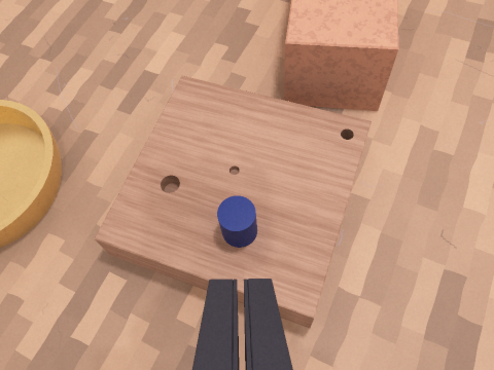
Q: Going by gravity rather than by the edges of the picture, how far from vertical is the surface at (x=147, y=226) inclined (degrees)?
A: 90
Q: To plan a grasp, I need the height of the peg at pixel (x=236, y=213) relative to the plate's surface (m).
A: 0.020
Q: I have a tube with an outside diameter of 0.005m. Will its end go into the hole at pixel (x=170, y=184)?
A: Yes
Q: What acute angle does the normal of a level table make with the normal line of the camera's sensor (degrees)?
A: 28
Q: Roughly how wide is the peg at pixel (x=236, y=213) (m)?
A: 0.016
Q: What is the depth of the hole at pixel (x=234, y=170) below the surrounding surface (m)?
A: 0.003
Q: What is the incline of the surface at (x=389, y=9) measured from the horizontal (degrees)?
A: 0
